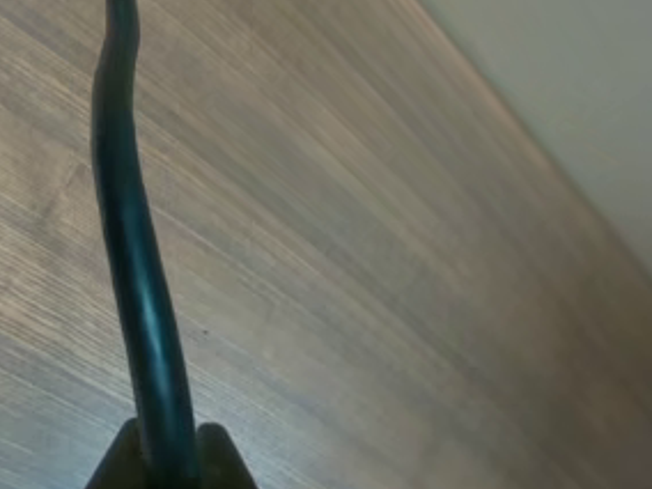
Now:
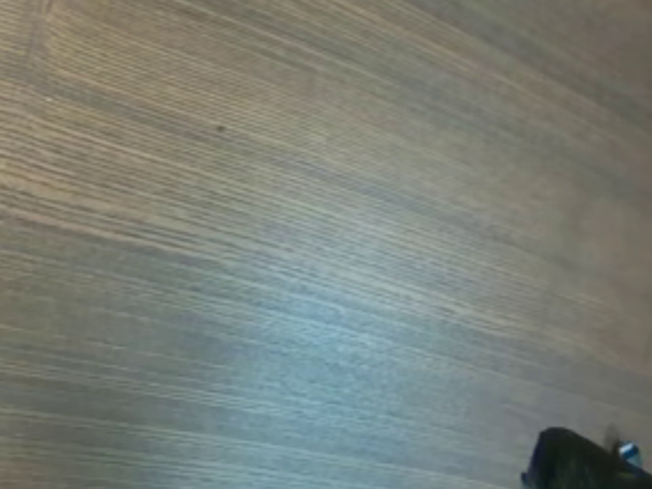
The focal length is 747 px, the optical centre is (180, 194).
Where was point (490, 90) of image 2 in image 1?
[384, 342]
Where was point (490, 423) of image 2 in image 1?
out of view
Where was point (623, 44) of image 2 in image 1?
[474, 328]
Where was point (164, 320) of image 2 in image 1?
hidden
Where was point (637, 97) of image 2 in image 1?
[480, 368]
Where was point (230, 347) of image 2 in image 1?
out of view
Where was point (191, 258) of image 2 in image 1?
hidden
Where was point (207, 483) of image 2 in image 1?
out of view
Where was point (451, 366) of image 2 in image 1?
out of view
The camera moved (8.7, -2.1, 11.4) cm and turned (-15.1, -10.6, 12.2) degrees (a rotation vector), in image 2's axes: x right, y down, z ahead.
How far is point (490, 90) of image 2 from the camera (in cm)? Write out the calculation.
Match in image 1: (384, 342)
Lens distortion: small
Corrected for the turn = (384, 342) rotated by (15.1, 10.6, -12.2) degrees = (547, 83)
Parallax in x = 547 - 490 = 57 px
Pixels from centre = 547 - 180 = 367 px
Depth = (focal length * move right - pixels from centre * move ahead) / parallax = (747 * 8.7 - 367 * 11.4) / 57 = (6498.9 - 4183.8) / 57 = 2315.1 / 57 = 40.6 cm
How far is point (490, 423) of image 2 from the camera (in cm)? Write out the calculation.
Match in image 1: out of view, so can't triangulate
Estimated depth ~ 43.0 cm
